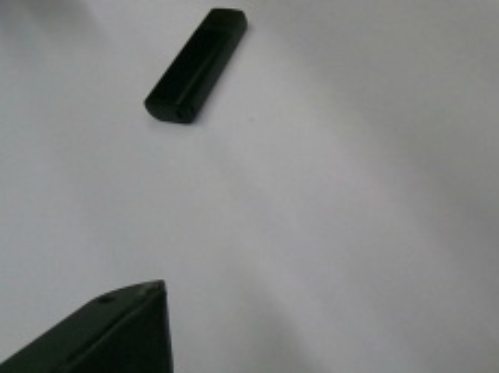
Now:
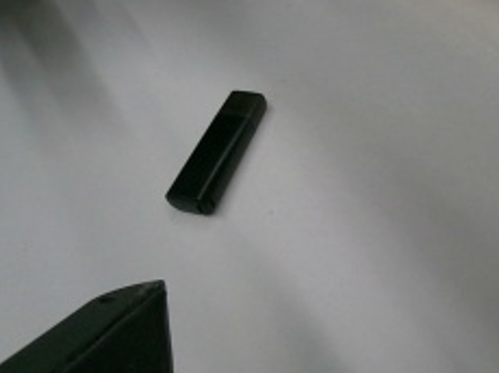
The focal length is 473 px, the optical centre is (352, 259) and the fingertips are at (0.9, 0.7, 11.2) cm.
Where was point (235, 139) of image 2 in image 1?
[215, 52]
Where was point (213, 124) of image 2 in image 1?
[194, 37]
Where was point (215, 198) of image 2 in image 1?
[195, 105]
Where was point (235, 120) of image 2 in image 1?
[215, 34]
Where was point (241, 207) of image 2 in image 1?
[222, 114]
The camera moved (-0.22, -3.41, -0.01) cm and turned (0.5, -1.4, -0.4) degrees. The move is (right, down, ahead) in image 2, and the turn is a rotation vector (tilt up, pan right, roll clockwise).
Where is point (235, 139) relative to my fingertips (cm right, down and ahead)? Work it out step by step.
In image 1: (215, 52)
Lens distortion: small
With the camera's turn undone = (215, 52) rotated by (-0.5, 1.4, 0.4) degrees = (229, 57)
Disparity in y = 57 - 139 = -82 px
Pixels from centre = 57 - 259 = -202 px
Depth = (focal length * move down - pixels from centre * move ahead) / disparity = (473 * (-3.41) - (-202) * (-0.01)) / (-82) = (-1612.93 - 2.02) / (-82) = -1614.95 / (-82) = 19.7 cm
Right of the camera = (x - centre x) * depth / focal length = (235 - 352) * 19.7 / 473 = -4.9 cm
Down from the camera = (y - centre y) * depth / focal length = (139 - 259) * 19.7 / 473 = -5.0 cm
From the fingertips = (right, down, depth) - fingertips = (-4.9, -5.0, 19.7) - (0.9, 0.7, 11.2) = (-5.8, -5.7, 8.5) cm
Would closing now pinch that exact spot? no
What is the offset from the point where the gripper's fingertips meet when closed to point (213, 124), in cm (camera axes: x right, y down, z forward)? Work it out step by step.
In image 1: (194, 37)
Lens distortion: small
With the camera's turn undone = (194, 37) rotated by (-0.5, 1.4, 0.4) degrees = (209, 43)
Disparity in y = 43 - 124 = -81 px
Pixels from centre = 43 - 259 = -216 px
Depth = (focal length * move down - pixels from centre * move ahead) / disparity = (473 * (-3.41) - (-216) * (-0.01)) / (-81) = (-1612.93 - 2.16) / (-81) = -1615.09 / (-81) = 19.9 cm
Right of the camera = (x - centre x) * depth / focal length = (213 - 352) * 19.9 / 473 = -5.8 cm
Down from the camera = (y - centre y) * depth / focal length = (124 - 259) * 19.9 / 473 = -5.7 cm
From the fingertips = (right, down, depth) - fingertips = (-5.8, -5.7, 19.9) - (0.9, 0.7, 11.2) = (-6.7, -6.4, 8.7) cm
Would closing now pinch that exact spot? no
